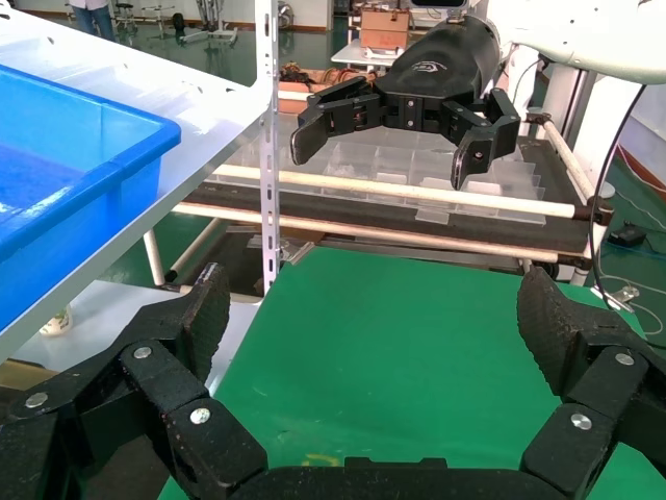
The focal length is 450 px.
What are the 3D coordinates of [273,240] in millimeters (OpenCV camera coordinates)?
(-103, -17, 793)

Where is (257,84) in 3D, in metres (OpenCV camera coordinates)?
(-0.102, -0.223, 0.619)

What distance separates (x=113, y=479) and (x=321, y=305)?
357 mm

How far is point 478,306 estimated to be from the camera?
73.9cm

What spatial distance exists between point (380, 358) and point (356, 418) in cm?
10.8

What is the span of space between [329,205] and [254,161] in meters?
0.23

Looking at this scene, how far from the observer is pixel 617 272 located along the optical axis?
2295mm

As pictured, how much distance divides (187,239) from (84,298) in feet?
4.28

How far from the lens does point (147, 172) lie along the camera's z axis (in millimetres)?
355

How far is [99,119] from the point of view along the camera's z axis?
381 mm

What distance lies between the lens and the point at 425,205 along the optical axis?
1.06 metres

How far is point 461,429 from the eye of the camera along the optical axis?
0.54 metres

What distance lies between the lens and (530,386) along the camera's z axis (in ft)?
1.98

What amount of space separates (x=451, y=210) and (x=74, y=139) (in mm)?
816

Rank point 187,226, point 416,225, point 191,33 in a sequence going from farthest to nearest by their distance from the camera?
point 191,33
point 187,226
point 416,225

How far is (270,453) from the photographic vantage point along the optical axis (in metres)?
0.51

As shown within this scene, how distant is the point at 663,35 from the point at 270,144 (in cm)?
49.8

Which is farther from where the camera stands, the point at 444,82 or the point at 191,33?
the point at 191,33

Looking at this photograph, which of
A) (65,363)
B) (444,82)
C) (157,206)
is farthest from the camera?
(65,363)

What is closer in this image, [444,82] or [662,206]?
[444,82]

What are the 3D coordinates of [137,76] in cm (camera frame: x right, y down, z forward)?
(-27.1, -24.1, 64.1)

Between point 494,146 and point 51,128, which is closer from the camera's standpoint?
point 494,146

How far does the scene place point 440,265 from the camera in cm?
83.5
